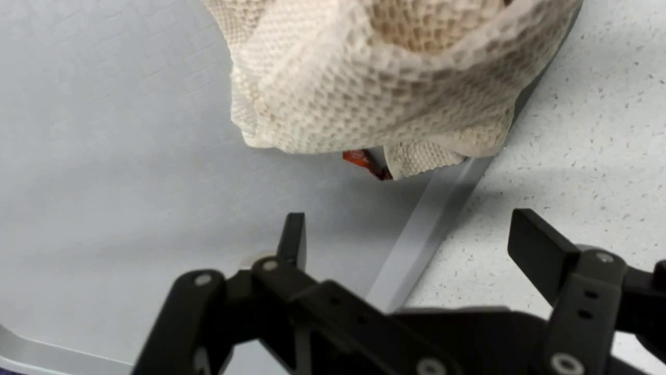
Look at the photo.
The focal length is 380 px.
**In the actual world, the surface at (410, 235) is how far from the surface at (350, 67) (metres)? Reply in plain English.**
The 3D distance between the surface at (410, 235) and the surface at (350, 67) comes to 0.165 m.

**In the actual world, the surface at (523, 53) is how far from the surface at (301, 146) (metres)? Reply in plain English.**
The 3D distance between the surface at (523, 53) and the surface at (301, 146) comes to 0.090 m.

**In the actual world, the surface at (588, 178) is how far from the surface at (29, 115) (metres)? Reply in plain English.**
The 3D distance between the surface at (588, 178) and the surface at (29, 115) comes to 0.340 m.

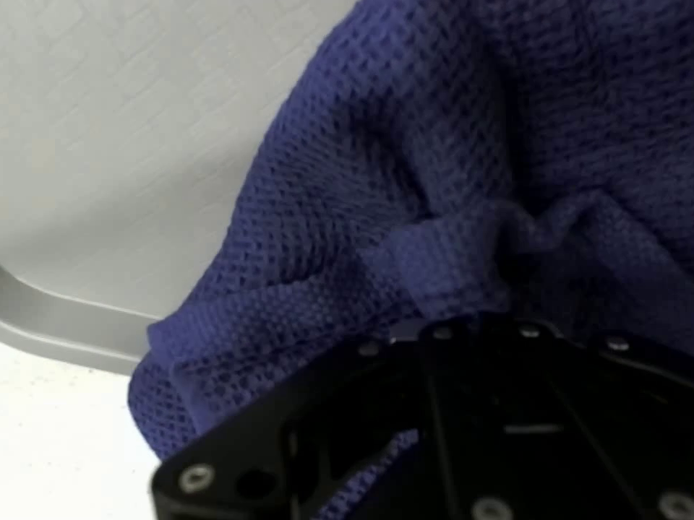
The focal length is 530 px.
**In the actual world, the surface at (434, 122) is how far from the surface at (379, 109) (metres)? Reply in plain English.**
The 3D distance between the surface at (434, 122) and the surface at (379, 109) comes to 0.014 m.

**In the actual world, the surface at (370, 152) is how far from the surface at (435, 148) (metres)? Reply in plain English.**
The 3D distance between the surface at (370, 152) and the surface at (435, 148) comes to 0.016 m.

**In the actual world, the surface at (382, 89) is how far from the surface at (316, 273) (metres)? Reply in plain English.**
The 3D distance between the surface at (382, 89) and the surface at (316, 273) comes to 0.054 m.

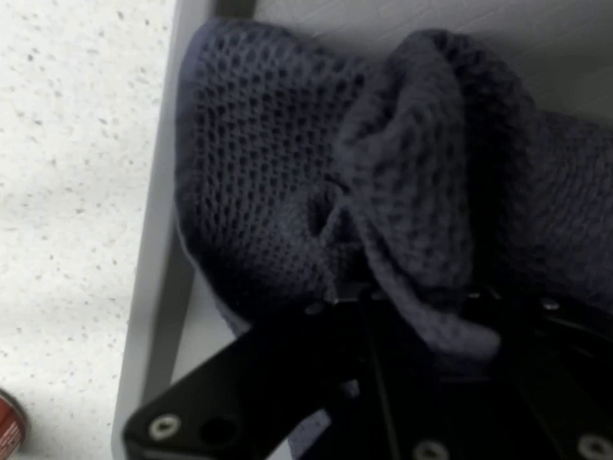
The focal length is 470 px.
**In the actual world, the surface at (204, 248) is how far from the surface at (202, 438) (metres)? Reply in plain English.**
The 3D distance between the surface at (204, 248) and the surface at (202, 438) comes to 0.087 m.

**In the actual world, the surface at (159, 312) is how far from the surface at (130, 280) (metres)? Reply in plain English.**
The 3D distance between the surface at (159, 312) and the surface at (130, 280) comes to 0.026 m.

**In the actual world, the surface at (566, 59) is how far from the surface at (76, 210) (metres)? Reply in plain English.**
The 3D distance between the surface at (566, 59) and the surface at (76, 210) comes to 0.191 m.

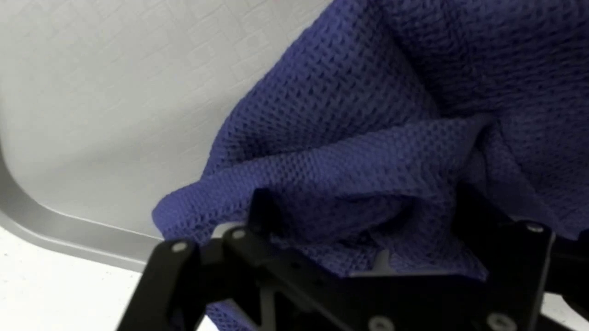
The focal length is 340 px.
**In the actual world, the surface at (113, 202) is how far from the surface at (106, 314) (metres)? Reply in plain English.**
The 3D distance between the surface at (113, 202) and the surface at (106, 314) comes to 0.125 m.

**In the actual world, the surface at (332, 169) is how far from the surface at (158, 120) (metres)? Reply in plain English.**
The 3D distance between the surface at (332, 169) and the surface at (158, 120) comes to 0.107 m.

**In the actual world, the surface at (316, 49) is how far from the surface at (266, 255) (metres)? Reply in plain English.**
The 3D distance between the surface at (316, 49) and the surface at (266, 255) comes to 0.080 m.

